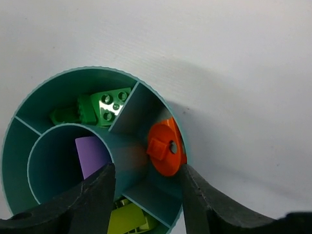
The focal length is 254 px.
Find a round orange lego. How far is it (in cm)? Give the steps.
Pixel: (165, 148)
Edges: (157, 123), (172, 175)
Apparent size = sqrt((172 - 157)**2 + (175 - 123)**2) = 54 px
Real size ~ 4.8 cm
Depth = focal length * real size / apparent size = 254 * 4.8 / 54 = 22.6 cm
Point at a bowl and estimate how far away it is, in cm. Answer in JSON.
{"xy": [9, 160], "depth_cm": 20.1}
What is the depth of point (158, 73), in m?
0.269
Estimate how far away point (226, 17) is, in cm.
25.6
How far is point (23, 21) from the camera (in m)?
0.302
